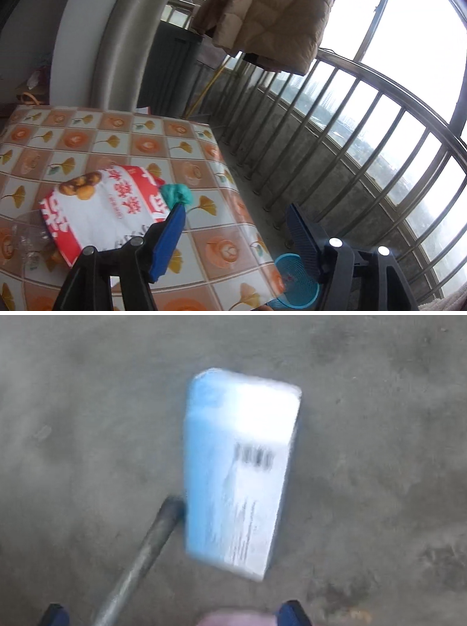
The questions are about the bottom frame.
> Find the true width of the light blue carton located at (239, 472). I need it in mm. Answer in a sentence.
To grasp the light blue carton located at (239, 472), the gripper must open about 70 millimetres.
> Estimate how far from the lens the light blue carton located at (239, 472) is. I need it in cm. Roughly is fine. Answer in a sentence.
The light blue carton located at (239, 472) has a depth from the camera of 24 centimetres.
